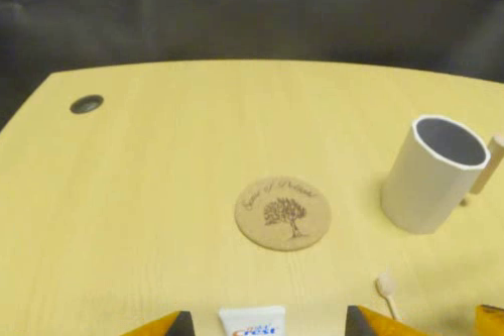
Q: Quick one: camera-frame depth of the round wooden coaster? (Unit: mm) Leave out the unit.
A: 330
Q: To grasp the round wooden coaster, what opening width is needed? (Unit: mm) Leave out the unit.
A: 99
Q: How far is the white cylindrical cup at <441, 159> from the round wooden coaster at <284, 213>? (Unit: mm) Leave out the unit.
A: 167
